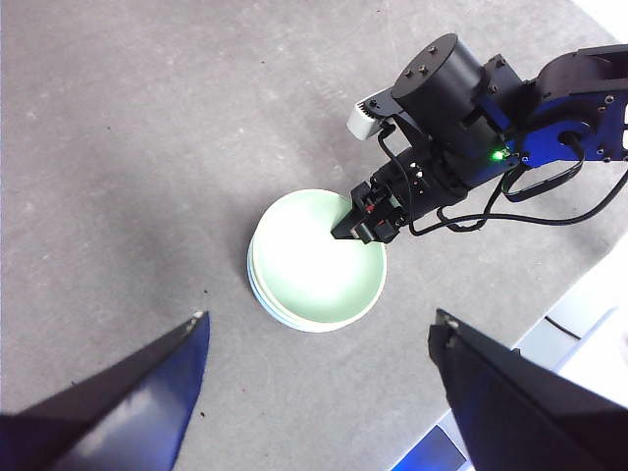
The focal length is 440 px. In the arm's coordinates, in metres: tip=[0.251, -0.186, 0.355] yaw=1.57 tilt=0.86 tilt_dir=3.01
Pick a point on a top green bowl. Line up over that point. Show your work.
Top green bowl: pixel (316, 259)
Spot straight below the gripper: (268, 431)
Offset right in the image ≈ 0.041 m
Offset up in the image ≈ 0.167 m
Image right, in the arm's axes = (cos(yaw), sin(yaw)) = (cos(1.57), sin(1.57)) = (0.001, 1.000)
Image up, in the arm's axes = (-sin(yaw), cos(yaw)) = (-1.000, 0.001)
Move = offset right × image right + offset up × image up = 0.041 × (0.001, 1.000) + 0.167 × (-1.000, 0.001) = (-0.167, 0.041) m
Target = tip + move = (0.251, -0.186) + (-0.167, 0.041) = (0.084, -0.145) m
Distance to move = √((-0.167)² + 0.041²) = 0.172 m
Lined up to begin with (within 0.02 m)? 0.172 ≥ 0.02, so no
